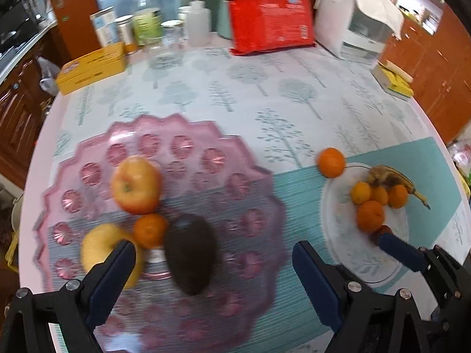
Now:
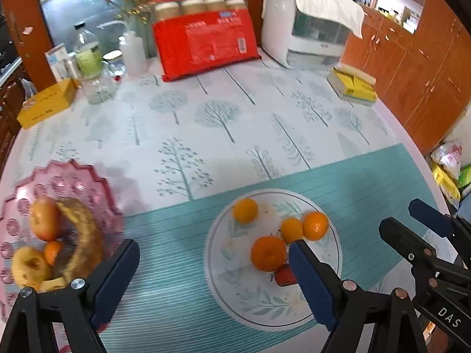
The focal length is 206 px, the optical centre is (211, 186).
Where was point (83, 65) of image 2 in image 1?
[141, 29]
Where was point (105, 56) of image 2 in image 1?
[163, 23]
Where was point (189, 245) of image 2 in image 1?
[307, 211]
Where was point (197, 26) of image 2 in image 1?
[270, 7]
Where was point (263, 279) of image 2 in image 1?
[365, 240]
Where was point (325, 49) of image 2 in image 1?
[371, 46]
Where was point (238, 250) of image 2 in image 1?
[345, 215]
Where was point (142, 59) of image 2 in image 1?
[205, 30]
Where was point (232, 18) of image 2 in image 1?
[298, 5]
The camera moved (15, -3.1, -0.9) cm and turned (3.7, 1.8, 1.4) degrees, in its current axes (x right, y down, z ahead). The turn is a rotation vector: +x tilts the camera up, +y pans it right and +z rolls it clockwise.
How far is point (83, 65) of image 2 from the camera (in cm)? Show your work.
Match in image 1: (141, 29)
Lens distortion: too large to triangulate
Depth ~ 39.9 cm
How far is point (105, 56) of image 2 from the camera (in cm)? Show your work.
Match in image 1: (163, 23)
Lens distortion: too large to triangulate
Depth ~ 44.0 cm
